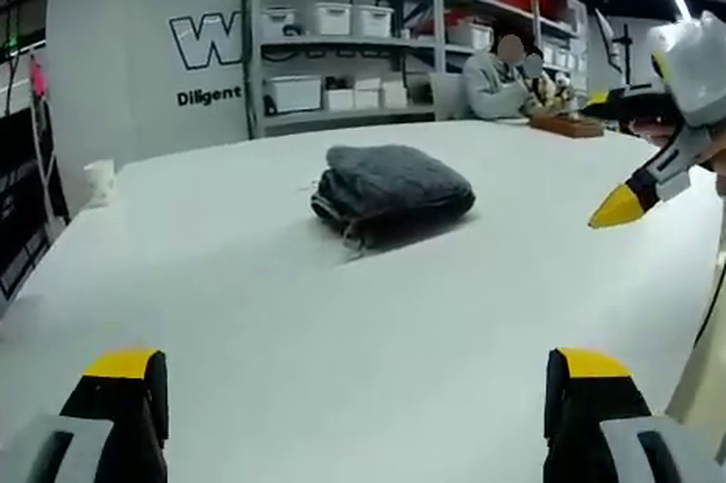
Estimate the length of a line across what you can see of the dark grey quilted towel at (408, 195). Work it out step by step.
Real size ≈ 20.9 cm
Edge pixels: (315, 195), (473, 195)
Size in pixels = 473 - 315 = 158 px
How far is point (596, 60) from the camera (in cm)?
414.4
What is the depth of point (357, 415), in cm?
17.3
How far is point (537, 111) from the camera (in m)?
1.345
